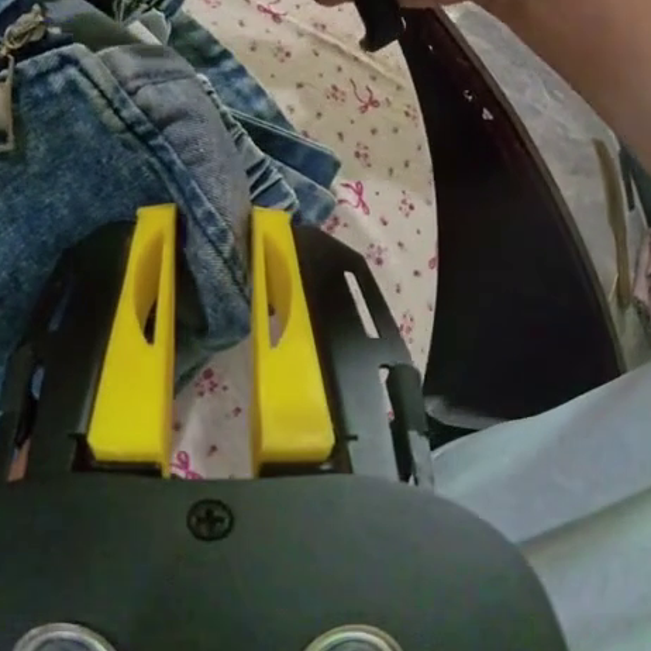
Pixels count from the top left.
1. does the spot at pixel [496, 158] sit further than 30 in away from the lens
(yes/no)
No
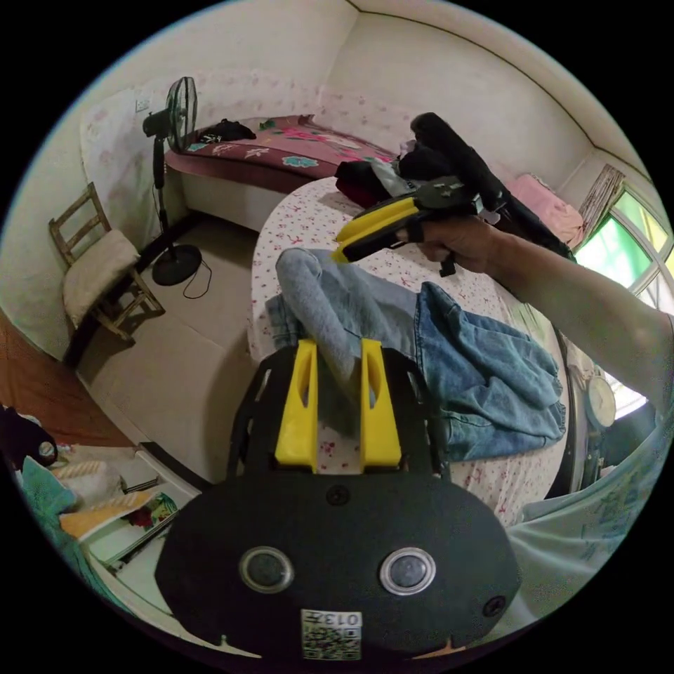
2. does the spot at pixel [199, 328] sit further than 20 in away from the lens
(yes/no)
Yes
